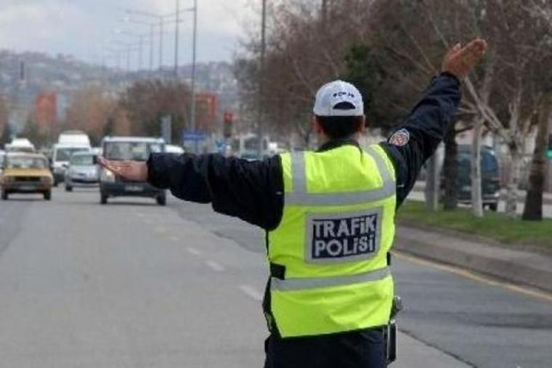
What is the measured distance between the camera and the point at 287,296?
600 centimetres

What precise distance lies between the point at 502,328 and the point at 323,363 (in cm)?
958

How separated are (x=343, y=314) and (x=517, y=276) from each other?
53.0 feet

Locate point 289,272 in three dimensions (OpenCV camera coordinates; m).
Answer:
(0.05, 0.34, 6.03)

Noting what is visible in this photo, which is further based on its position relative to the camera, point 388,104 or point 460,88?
point 388,104

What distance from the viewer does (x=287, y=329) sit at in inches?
235

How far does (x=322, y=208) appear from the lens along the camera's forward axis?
5.99m

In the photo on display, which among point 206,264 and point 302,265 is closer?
point 302,265

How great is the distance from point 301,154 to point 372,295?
61cm

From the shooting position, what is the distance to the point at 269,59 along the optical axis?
184 ft

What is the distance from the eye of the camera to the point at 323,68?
48.5 meters

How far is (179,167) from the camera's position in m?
6.04

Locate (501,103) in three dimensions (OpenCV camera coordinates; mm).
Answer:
(5294, -1893, 36656)

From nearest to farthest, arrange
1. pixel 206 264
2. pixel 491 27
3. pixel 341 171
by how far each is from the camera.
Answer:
1. pixel 341 171
2. pixel 206 264
3. pixel 491 27

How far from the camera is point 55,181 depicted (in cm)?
7538

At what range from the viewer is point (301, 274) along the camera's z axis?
19.7ft

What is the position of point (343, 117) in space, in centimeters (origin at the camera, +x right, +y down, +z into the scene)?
(26, -26, 609)

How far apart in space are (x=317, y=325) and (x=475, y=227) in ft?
78.7

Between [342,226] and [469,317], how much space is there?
10.5m

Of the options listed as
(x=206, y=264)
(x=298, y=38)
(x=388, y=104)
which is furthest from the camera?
(x=298, y=38)

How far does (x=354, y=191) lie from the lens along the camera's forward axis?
5.99 metres

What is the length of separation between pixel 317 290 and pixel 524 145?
29837 mm

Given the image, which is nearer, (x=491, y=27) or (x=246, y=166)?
(x=246, y=166)
